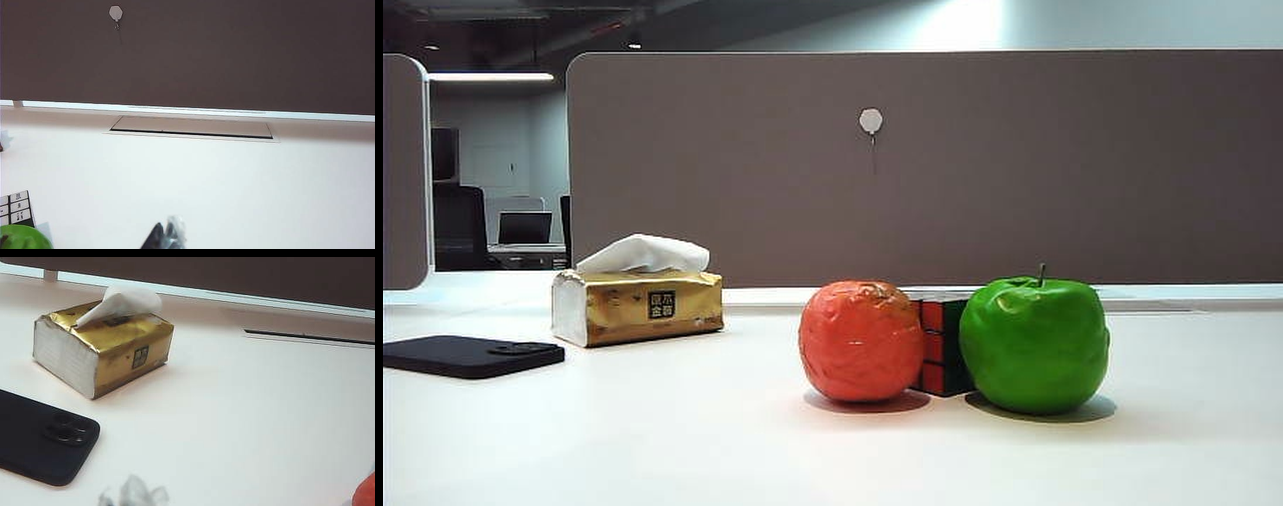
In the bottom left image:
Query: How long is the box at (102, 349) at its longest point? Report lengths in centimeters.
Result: 15.9
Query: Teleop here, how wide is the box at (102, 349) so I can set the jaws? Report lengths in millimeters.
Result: 94
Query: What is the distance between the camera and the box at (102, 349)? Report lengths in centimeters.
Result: 38.9
